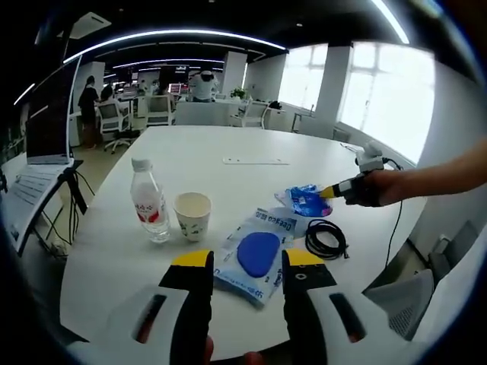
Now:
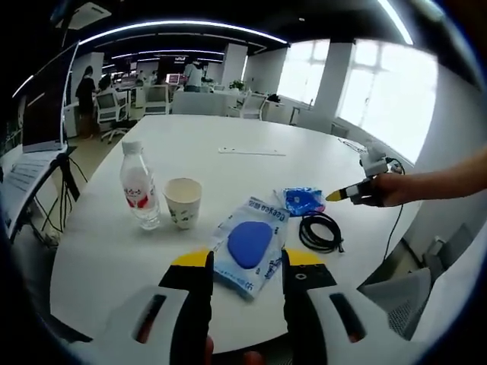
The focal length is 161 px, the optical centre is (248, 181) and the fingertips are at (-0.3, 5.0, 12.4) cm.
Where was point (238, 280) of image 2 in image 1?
[248, 289]
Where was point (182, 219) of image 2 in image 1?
[192, 232]
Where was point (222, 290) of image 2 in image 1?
[234, 298]
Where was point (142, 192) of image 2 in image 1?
[153, 208]
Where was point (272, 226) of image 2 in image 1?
[279, 236]
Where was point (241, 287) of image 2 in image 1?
[251, 295]
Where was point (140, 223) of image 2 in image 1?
[150, 236]
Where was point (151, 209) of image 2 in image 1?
[162, 223]
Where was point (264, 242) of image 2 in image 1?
[272, 251]
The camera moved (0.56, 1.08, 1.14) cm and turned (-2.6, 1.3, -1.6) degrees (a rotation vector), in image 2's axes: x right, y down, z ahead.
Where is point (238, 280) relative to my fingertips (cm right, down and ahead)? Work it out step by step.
In image 1: (248, 289)
Lens distortion: too large to triangulate
Estimated depth: about 20.7 cm
Right of the camera: about -1.5 cm
Down from the camera: about 14.8 cm
Offset = (right, down, depth) - fingertips = (-1.5, 14.8, 20.7) - (-0.3, 5.0, 12.4) = (-1.2, 9.8, 8.3) cm
Between the fingers? no
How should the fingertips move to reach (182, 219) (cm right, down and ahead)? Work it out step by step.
In image 1: (192, 232)
Lens distortion: small
Corrected for the turn = (192, 232) rotated by (2.6, -1.3, 1.6) degrees = (187, 223)
Parallax in x = 187 - 182 = 5 px, too small to triangulate
Estimated depth: about 26.1 cm
Right of the camera: about -11.6 cm
Down from the camera: about 6.7 cm
Offset = (right, down, depth) - fingertips = (-11.6, 6.7, 26.1) - (-0.3, 5.0, 12.4) = (-11.3, 1.7, 13.7) cm
Between the fingers? no
